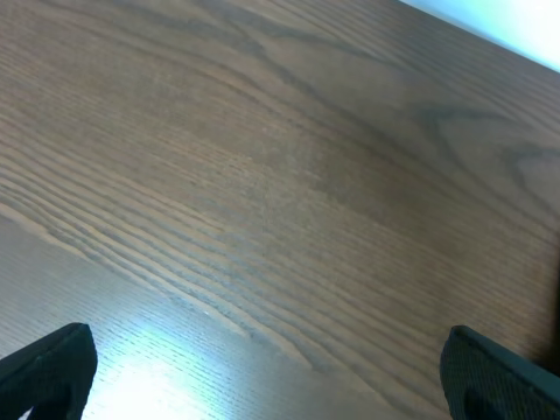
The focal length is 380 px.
What's the range from the camera to the surface at (x=184, y=109)?
a: 16.6 centimeters b: 35.1 centimeters
=> b: 35.1 centimeters
In this photo, does the surface at (x=155, y=274) lie less than 69 centimeters from the point the shot was taken from?
a: No b: Yes
=> b: Yes
Depth to the surface at (x=361, y=209), please.
a: 34.9 centimeters b: 63.7 centimeters
=> a: 34.9 centimeters
how far apart the surface at (x=155, y=274) and the surface at (x=501, y=204)
a: 51.3 centimeters b: 32.2 centimeters
=> b: 32.2 centimeters
80 centimeters: is the surface at (x=501, y=204) farther than that from the camera?
a: No b: Yes
=> a: No
Tell me the distance from the camera to the surface at (x=163, y=357).
a: 113.1 centimeters b: 49.1 centimeters c: 32.3 centimeters d: 74.5 centimeters
=> c: 32.3 centimeters
Looking at this photo, what's the depth of the surface at (x=36, y=247)?
a: 32.8 centimeters b: 47.5 centimeters c: 99.8 centimeters d: 68.8 centimeters
=> a: 32.8 centimeters
